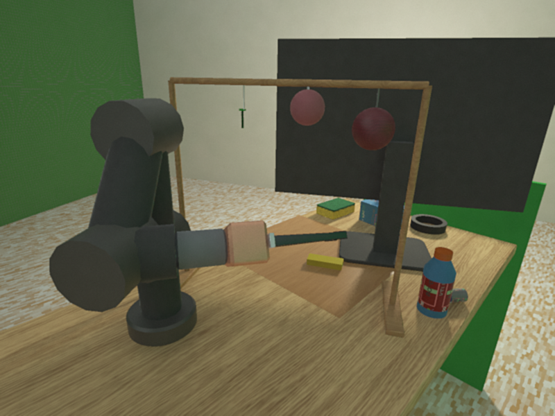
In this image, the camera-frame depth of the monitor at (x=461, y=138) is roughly 72.7 centimeters.
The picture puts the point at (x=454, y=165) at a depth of 74.9 centimeters.
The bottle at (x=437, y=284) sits 58.9 centimeters from the camera.
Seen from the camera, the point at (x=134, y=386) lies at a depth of 46.2 centimeters.
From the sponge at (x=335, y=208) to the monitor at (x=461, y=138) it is 42.1 centimeters.
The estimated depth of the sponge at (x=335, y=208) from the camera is 105.4 centimeters.
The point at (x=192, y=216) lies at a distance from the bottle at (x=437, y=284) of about 240.8 centimeters.
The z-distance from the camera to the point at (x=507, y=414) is 114.8 centimeters.
